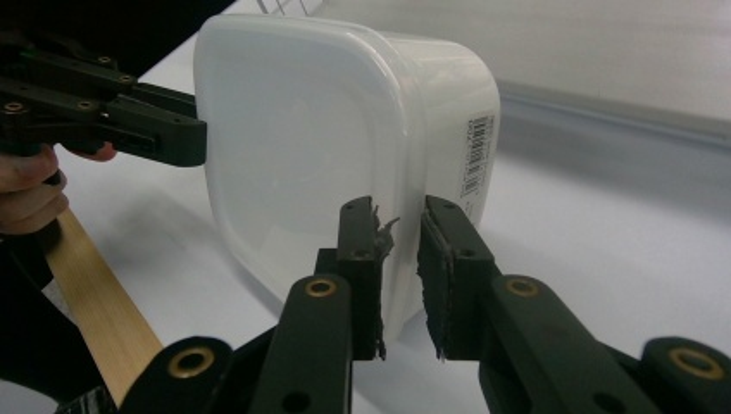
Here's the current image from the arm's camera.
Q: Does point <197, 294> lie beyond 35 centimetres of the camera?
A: no
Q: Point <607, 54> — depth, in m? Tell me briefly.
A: The range from the camera to point <607, 54> is 0.210 metres.
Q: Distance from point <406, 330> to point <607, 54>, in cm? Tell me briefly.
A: Measured in 3D, the distance from point <607, 54> to point <406, 330> is 18.9 centimetres.
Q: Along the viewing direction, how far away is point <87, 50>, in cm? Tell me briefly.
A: Point <87, 50> lies at roughly 19.2 centimetres from the camera.
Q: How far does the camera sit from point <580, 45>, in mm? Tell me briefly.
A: The estimated depth of point <580, 45> from the camera is 221 millimetres.
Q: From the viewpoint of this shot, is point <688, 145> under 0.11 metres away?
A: no
